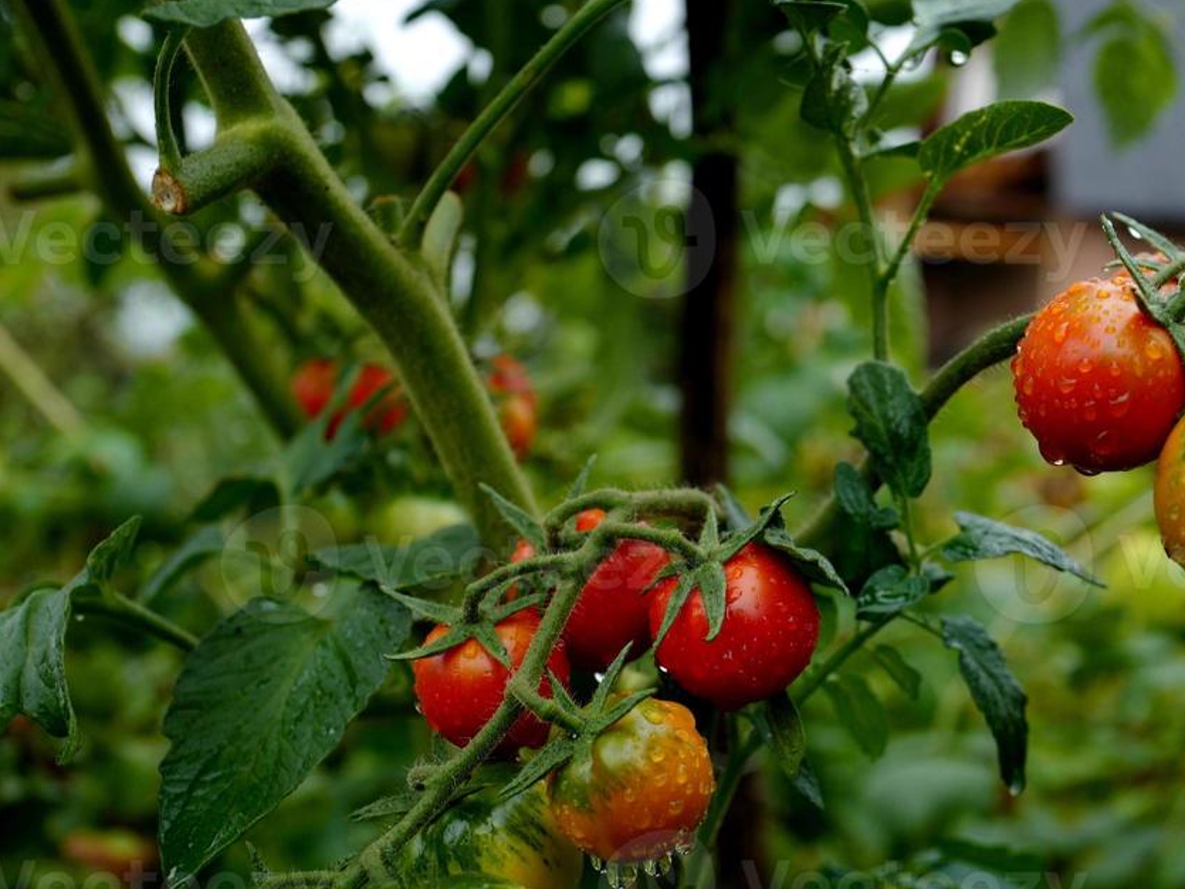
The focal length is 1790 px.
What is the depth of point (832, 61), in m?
0.531
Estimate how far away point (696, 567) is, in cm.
44.8
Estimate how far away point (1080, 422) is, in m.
0.449
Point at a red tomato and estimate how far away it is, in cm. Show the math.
Pixel: (1097, 379)
Edge pixels: (1087, 281), (1109, 469)
Size in the image = √((1109 - 1087)² + (469 - 281)²) = 189 px
True size ≈ 4.7 cm
Distance from the camera = focal length · true size / size in the image = 1790 · 4.7 / 189 = 44.5 cm
